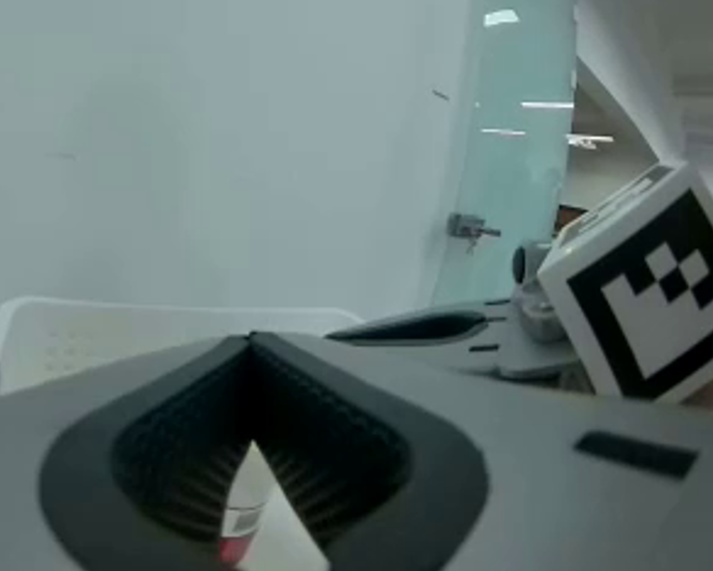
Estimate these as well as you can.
Of the basket located at x=81, y=325 and the point at x=484, y=364, the one nearer the lens is the point at x=484, y=364.
Looking through the camera, the point at x=199, y=198 is about 76.1 cm away.
Between the point at x=345, y=111 and the point at x=23, y=147, the one that lies farther from the camera is the point at x=345, y=111.
From the look of it, the point at x=506, y=47 is 123.0 cm from the camera.
The camera is separated from the point at x=306, y=247 by 101.3 cm.
